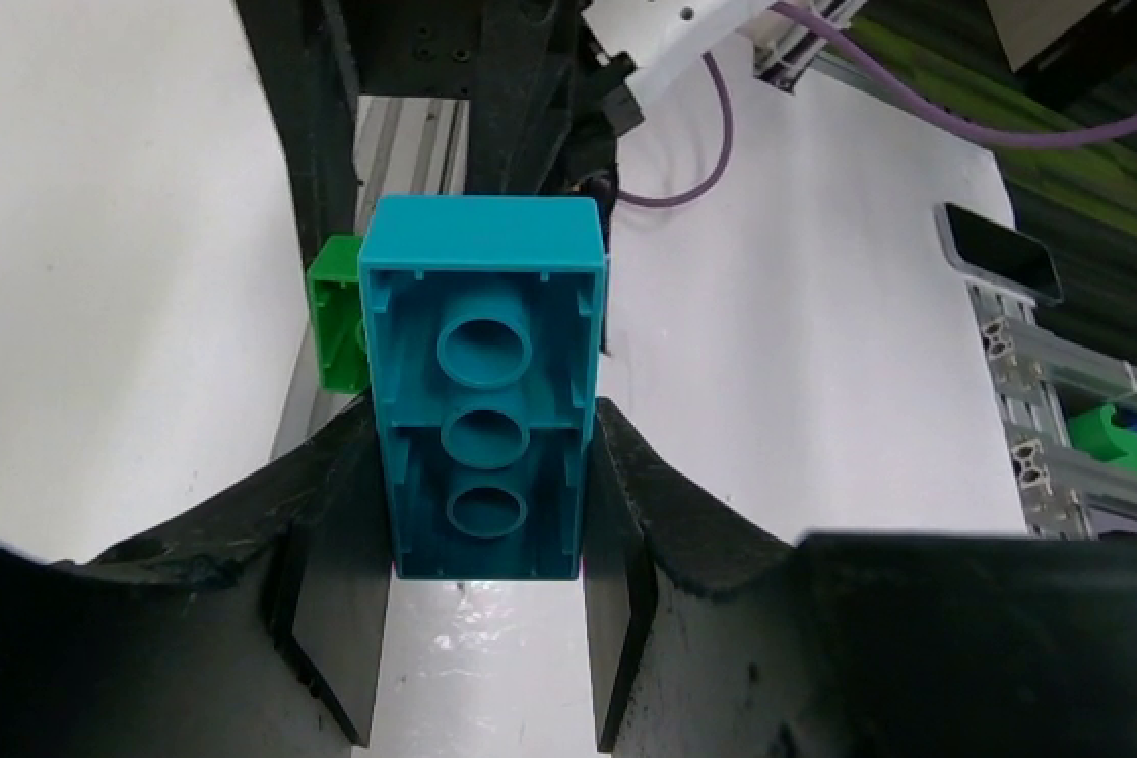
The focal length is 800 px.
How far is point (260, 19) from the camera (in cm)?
16.9
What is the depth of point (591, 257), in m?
0.103
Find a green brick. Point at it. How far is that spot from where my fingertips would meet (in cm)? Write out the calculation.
Where the fingertips would meet: pixel (489, 409), depth ≈ 14.9 cm
Green brick: pixel (333, 273), depth ≈ 17.1 cm
Ahead = object depth - fingertip depth = 17.1 - 14.9 = 2.2 cm
Right of the fingertips ≈ -3.4 cm
Down from the fingertips ≈ -2.7 cm
Total distance = √(ahead² + right² + down²) = √(2.2² + (-3.4)² + (-2.7)²) = 4.9 cm
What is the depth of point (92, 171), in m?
0.452
